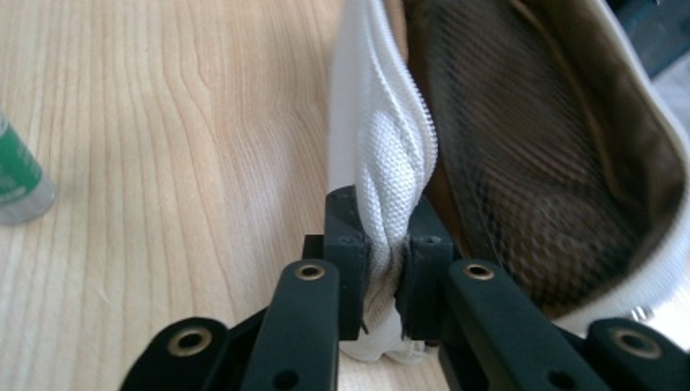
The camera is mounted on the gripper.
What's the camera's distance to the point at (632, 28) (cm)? The depth at the point at (632, 28) is 119.2 centimeters.
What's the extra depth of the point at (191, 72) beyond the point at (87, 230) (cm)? In this image, the point at (191, 72) is behind the point at (87, 230) by roughly 6.0 centimeters.
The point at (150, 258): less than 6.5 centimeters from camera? no
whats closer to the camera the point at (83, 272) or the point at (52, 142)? In the comparison between the point at (83, 272) and the point at (52, 142), the closer to the camera is the point at (83, 272).
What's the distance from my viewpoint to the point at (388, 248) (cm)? The depth at the point at (388, 248) is 8.3 centimeters.
